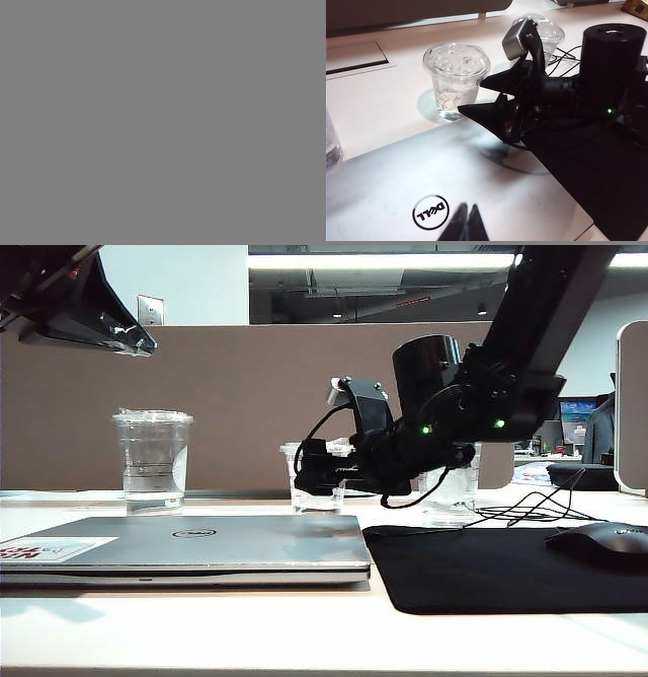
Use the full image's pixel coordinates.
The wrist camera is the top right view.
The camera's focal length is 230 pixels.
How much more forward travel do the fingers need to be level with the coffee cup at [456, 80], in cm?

About 23.0 cm.

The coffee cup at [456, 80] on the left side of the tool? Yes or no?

yes

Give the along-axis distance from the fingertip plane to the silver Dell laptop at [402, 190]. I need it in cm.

13.2 cm along the approach axis.

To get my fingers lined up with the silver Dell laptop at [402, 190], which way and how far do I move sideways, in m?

It's 0.097 m left.

